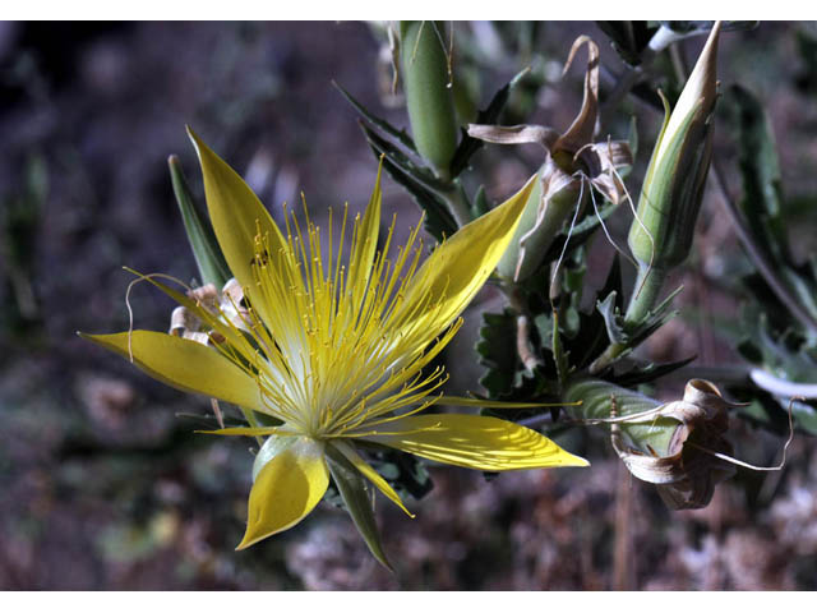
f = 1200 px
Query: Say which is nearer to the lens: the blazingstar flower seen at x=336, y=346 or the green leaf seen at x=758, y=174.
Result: The blazingstar flower
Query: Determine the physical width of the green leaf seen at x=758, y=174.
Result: 1.2 centimetres
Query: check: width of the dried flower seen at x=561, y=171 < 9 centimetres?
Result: Yes
